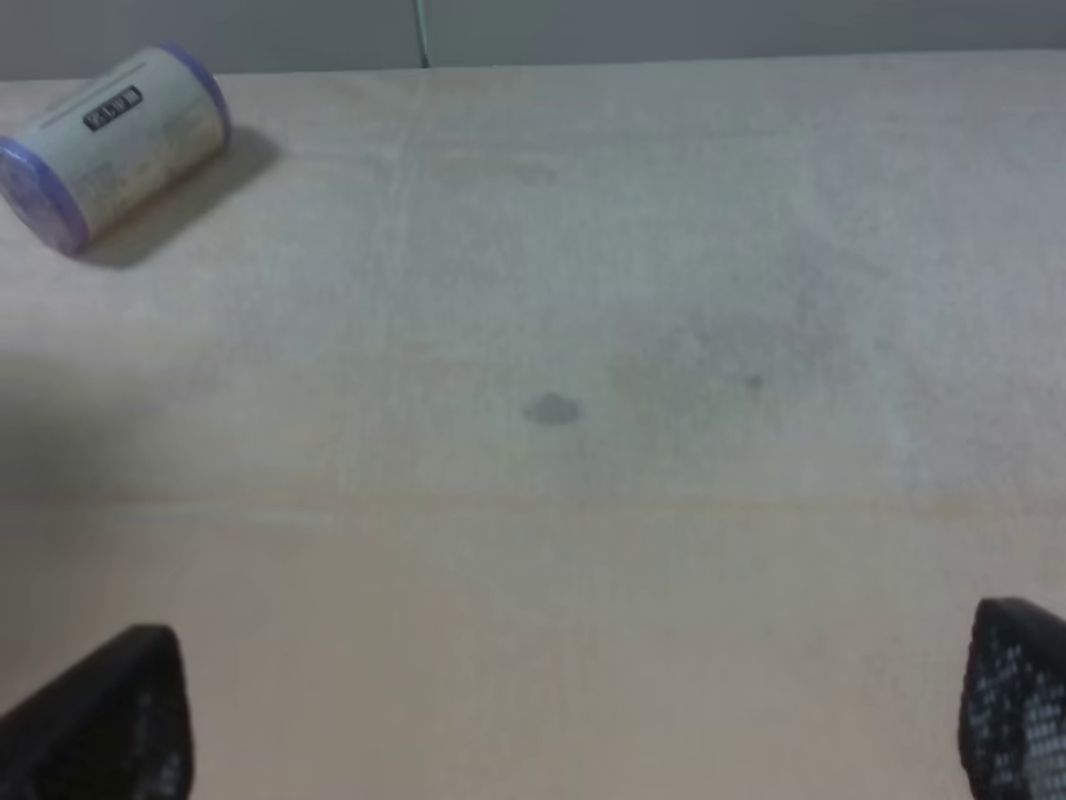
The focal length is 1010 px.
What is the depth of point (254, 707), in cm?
38.3
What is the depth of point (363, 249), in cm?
55.3
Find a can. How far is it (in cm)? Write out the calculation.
Pixel: (109, 140)
Edges: (15, 212), (207, 73)
Size in pixels = √((207 - 15)² + (212 - 73)²) = 237 px
Actual size ≈ 12.7 cm
Depth = focal length · actual size / size in pixels = 1010 · 12.7 / 237 = 54.1 cm
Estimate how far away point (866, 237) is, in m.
0.550
